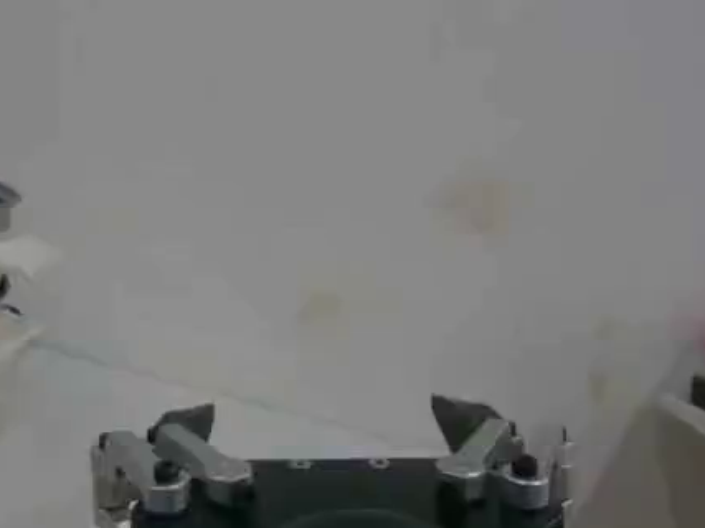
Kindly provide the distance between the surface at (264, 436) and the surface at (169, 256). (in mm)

249

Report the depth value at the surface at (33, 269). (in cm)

33.7

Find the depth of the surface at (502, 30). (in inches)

25.4

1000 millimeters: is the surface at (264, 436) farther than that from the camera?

no

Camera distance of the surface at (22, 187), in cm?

63.5

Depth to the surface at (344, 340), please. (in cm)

68.8

